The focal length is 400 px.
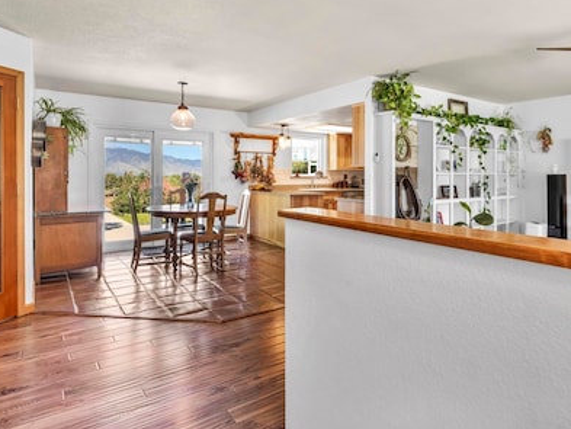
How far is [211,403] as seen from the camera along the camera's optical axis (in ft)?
7.58

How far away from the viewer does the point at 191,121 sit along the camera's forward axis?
16.7 feet

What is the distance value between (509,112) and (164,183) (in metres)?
5.59

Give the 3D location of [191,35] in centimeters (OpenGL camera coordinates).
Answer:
(-76, 150, -342)

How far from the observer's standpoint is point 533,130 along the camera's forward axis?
5.49 meters

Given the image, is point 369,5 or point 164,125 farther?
point 164,125

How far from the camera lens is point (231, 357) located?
2.83 m

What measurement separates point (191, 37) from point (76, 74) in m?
2.20

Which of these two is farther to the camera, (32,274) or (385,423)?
(32,274)

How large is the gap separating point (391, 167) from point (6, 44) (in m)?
3.65

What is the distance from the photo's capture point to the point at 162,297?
4.15 metres

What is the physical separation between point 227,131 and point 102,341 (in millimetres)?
4678

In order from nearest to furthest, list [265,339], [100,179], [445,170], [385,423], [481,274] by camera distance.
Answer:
[481,274], [385,423], [265,339], [445,170], [100,179]

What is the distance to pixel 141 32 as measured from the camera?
11.3ft

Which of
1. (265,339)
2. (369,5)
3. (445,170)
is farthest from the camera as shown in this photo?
(445,170)

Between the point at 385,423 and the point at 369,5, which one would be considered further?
the point at 369,5

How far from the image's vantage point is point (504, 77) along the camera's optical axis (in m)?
4.18

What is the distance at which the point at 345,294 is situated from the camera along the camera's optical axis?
152cm

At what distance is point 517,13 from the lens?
2.54 meters

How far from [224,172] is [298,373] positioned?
5715 mm

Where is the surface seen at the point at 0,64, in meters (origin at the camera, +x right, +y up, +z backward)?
(-2.23, 1.21, -3.55)

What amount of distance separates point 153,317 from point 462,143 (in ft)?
13.4

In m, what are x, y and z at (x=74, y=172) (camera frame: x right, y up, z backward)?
(-2.91, 0.63, -6.24)
